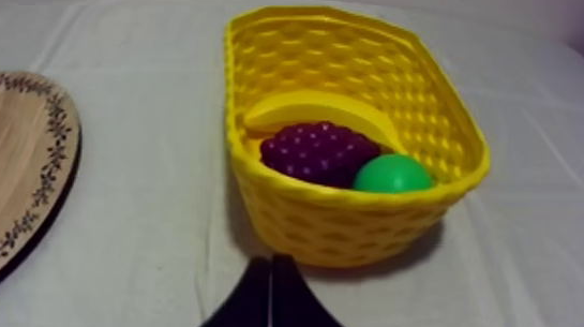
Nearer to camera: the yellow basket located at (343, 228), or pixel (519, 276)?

the yellow basket located at (343, 228)

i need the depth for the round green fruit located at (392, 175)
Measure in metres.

about 0.301 metres

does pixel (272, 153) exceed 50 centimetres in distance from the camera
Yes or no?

no

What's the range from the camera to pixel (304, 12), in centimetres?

about 37.0 centimetres

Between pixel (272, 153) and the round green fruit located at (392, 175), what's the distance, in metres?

about 0.093 metres

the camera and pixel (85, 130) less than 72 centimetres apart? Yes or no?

yes

